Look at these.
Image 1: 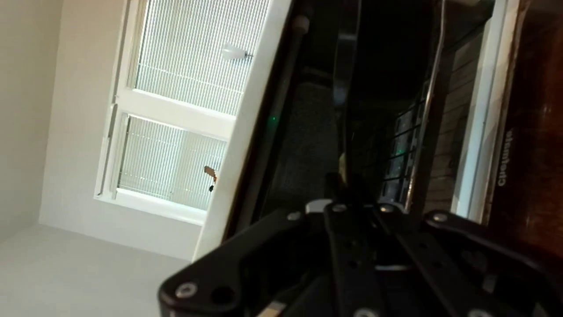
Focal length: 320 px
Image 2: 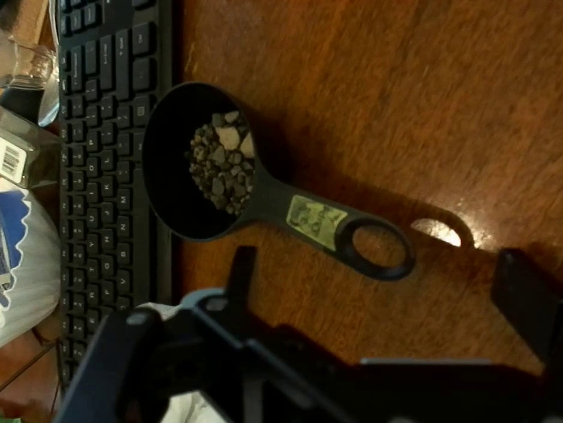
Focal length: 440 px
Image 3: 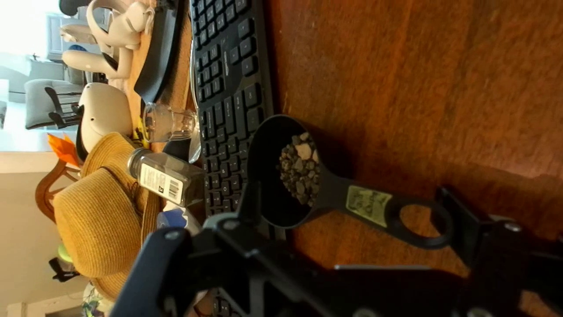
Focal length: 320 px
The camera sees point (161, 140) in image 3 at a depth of 0.42 m.
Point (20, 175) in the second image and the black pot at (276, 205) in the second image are 0.28 m apart.
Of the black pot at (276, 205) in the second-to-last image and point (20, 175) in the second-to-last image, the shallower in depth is the black pot at (276, 205) in the second-to-last image.
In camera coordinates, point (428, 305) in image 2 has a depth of 0.19 m.
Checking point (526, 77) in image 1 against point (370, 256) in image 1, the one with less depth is point (370, 256) in image 1.
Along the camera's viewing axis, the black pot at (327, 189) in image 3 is 0.20 m out.
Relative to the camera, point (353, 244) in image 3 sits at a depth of 0.24 m.
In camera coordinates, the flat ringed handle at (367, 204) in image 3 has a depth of 0.17 m.
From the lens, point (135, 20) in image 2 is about 0.31 m away.
